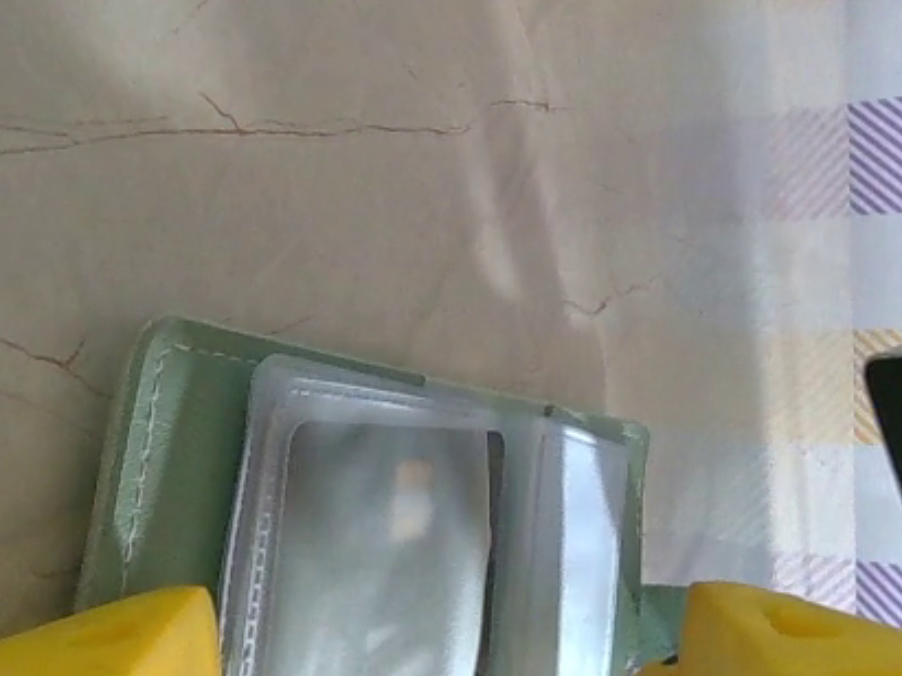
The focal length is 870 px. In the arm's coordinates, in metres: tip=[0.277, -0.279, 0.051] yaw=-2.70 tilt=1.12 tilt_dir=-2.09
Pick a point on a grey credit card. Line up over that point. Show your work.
Grey credit card: at (387, 589)
Spot straight below the gripper: (274, 604)
Offset right in the image ~ 0.022 m
Offset up in the image ~ -0.003 m
Image right, in the arm's axes = (cos(yaw), sin(yaw)) = (cos(-2.70), sin(-2.70)) = (-0.904, -0.427)
Image up, in the arm's axes = (-sin(yaw), cos(yaw)) = (0.427, -0.904)
Move = offset right * image right + offset up * image up = 0.022 * (-0.904, -0.427) + (-0.003) * (0.427, -0.904) = (-0.021, -0.007) m
New position = tip + move = (0.277, -0.279) + (-0.021, -0.007) = (0.256, -0.286) m
Distance to move = sqrt((-0.021)**2 + (-0.007)**2) = 0.022 m
Lined up before moving (within 0.02 m)? 0.022 >= 0.02, so no
